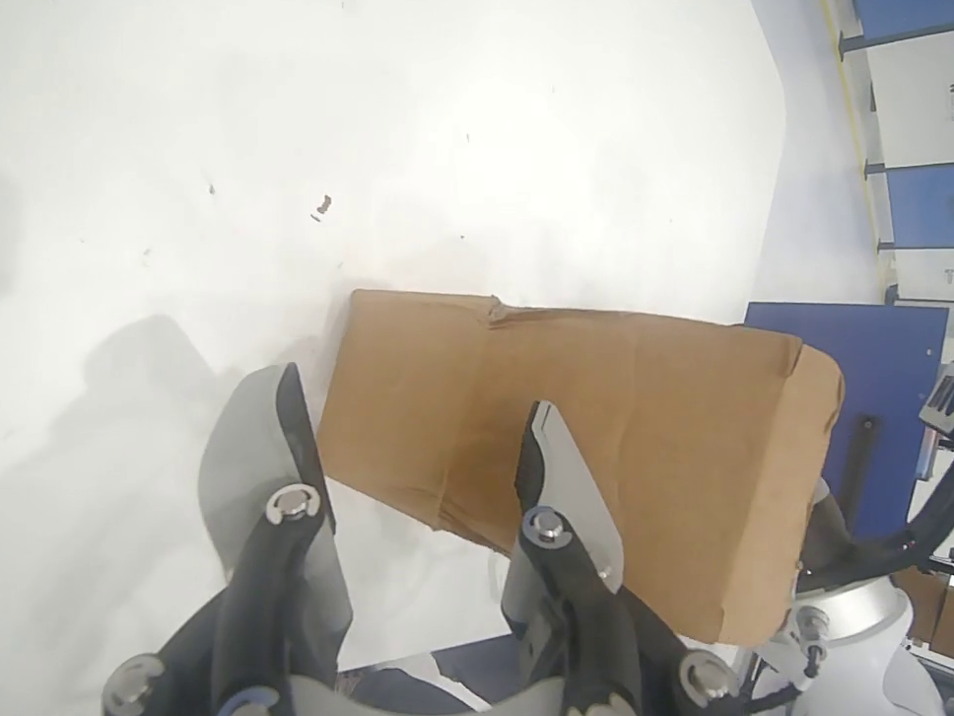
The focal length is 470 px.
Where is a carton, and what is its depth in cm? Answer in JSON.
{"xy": [660, 447], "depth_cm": 12.7}
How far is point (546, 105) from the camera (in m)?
0.266
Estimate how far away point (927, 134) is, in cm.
300.9
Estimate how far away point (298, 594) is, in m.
0.080
